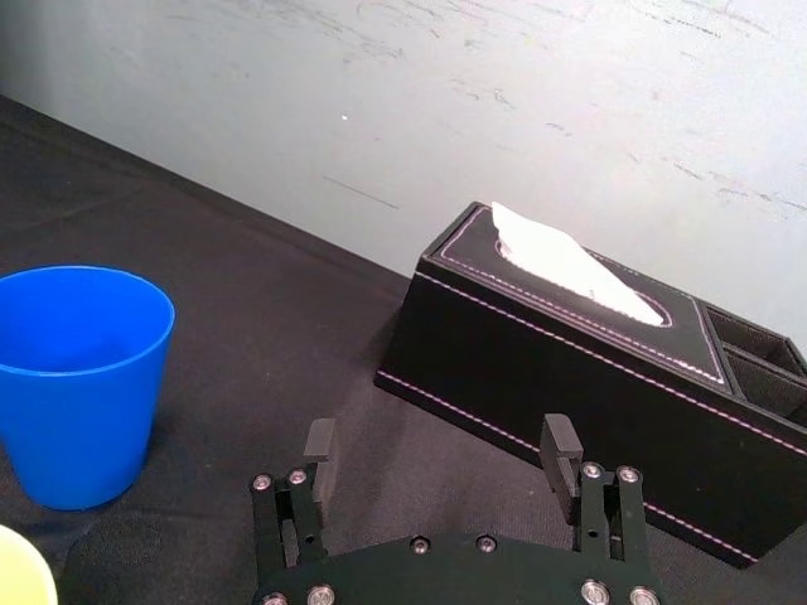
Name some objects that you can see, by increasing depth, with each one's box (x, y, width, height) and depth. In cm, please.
1. blue plastic cup: [0, 266, 175, 244], 21.1 cm
2. black leather tissue box: [376, 204, 431, 363], 24.0 cm
3. white tissue: [492, 203, 171, 122], 29.7 cm

